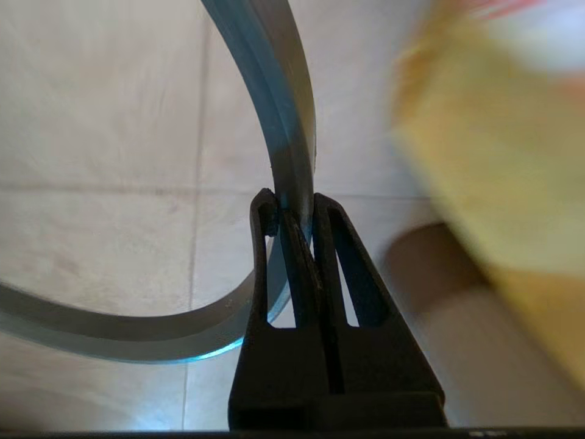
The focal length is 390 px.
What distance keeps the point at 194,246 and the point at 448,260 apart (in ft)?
0.781

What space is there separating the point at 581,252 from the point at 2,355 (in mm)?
512

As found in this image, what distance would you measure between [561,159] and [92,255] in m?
0.355

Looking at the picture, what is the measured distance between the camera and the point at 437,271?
371 mm

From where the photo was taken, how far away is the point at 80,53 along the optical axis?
0.797 feet

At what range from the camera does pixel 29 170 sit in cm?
28.1

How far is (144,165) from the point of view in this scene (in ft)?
0.989

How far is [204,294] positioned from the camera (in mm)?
406

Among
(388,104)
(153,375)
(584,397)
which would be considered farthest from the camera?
(153,375)

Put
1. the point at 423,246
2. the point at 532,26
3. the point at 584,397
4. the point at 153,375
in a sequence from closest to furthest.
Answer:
the point at 532,26
the point at 584,397
the point at 423,246
the point at 153,375

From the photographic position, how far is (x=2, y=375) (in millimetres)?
407

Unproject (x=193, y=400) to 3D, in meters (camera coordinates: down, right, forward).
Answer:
(0.245, -0.135, 0.524)

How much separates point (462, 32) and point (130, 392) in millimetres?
507

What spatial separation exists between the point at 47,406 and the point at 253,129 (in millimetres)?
424

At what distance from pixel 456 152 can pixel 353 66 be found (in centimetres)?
9.8

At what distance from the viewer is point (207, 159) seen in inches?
12.28

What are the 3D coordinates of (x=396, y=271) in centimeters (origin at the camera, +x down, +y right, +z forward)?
(5.2, 10.5, 40.4)

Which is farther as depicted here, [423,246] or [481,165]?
[423,246]

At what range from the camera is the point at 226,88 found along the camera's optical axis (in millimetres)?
281

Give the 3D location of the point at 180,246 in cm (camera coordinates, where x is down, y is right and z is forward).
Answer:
(2.5, -10.5, 36.0)

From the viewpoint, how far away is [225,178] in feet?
1.071

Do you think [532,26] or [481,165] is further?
[481,165]

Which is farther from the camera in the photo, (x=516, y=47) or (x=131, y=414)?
(x=131, y=414)
